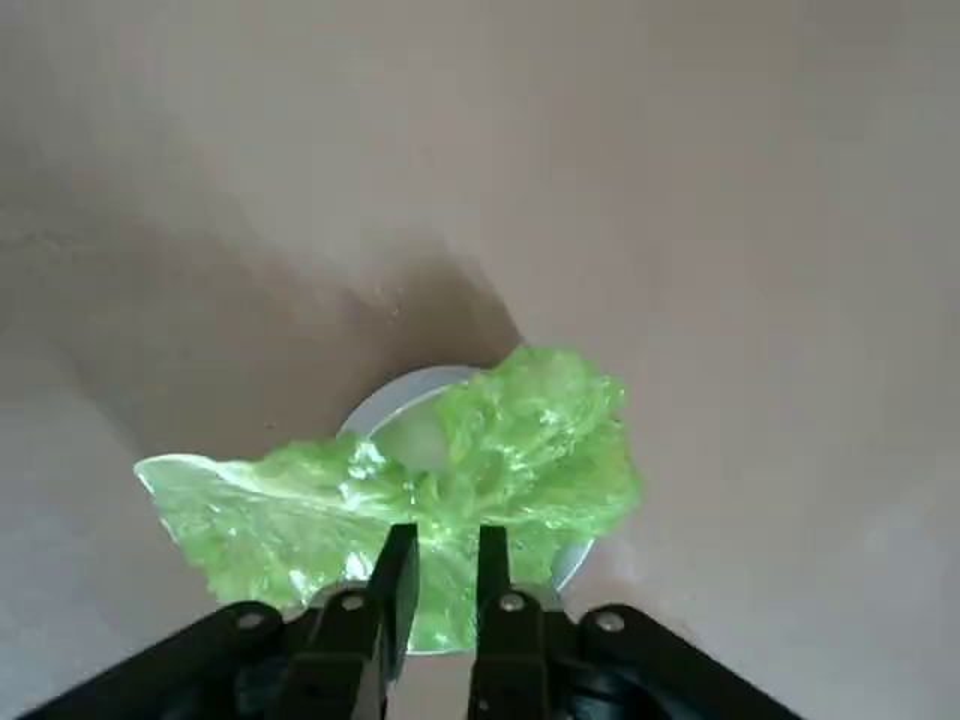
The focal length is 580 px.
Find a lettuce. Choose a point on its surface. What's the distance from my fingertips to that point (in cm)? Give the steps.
Where the fingertips would meet: pixel (451, 557), depth ≈ 15.6 cm
Lettuce: pixel (450, 479), depth ≈ 16.6 cm
Forward = object depth - fingertip depth = 16.6 - 15.6 = 1.0 cm
Right of the fingertips ≈ -0.1 cm
Down from the fingertips ≈ -1.9 cm
Straight-line distance = sqrt(forward^2 + right^2 + down^2) = sqrt(1.0^2 + (-0.1)^2 + (-1.9)^2) = 2.1 cm
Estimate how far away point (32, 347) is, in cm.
17.9
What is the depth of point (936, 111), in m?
0.30
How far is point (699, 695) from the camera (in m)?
0.08
